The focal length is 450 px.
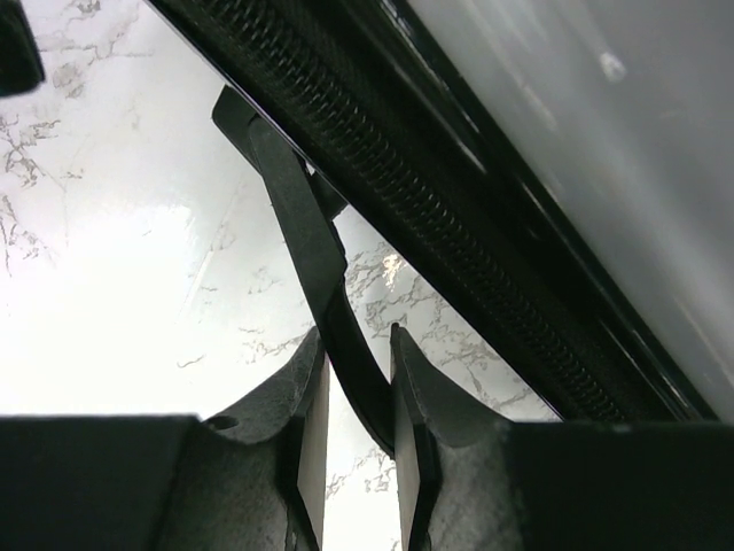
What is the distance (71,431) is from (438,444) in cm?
4.1

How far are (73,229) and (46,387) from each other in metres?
0.075

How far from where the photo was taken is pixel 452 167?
0.317 feet

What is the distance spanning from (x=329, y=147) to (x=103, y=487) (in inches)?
2.83

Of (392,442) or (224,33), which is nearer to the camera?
(224,33)

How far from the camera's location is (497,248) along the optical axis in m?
0.100

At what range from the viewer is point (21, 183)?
18.7cm

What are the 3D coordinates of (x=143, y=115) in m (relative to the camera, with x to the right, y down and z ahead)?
(-0.092, -0.067, 0.186)

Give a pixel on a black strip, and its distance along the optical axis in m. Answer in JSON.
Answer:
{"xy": [301, 219], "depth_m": 0.118}

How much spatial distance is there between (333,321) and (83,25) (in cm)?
16.3

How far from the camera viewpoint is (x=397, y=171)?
91 mm

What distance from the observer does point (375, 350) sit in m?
0.211

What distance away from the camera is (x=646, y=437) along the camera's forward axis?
0.033 metres

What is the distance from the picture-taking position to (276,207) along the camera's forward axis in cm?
11.8

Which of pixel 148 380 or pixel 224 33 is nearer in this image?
pixel 224 33

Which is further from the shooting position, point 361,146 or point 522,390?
point 522,390

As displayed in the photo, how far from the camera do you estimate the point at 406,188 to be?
92 millimetres

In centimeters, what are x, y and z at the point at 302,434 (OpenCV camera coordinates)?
(-1.2, 2.9, 8.3)
